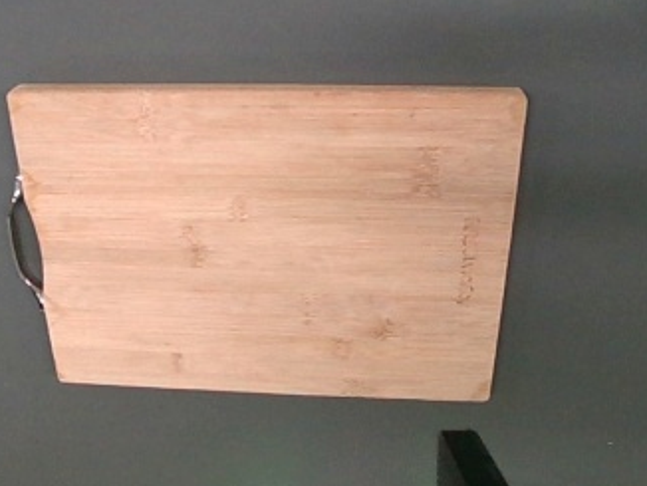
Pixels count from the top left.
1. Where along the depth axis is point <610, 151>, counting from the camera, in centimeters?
50.2 centimeters
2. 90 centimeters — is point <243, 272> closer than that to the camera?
yep
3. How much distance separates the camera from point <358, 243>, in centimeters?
52.6 centimeters
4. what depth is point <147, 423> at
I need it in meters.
0.623 meters
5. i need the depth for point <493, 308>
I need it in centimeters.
55.0 centimeters
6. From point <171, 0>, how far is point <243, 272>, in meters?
0.192 meters
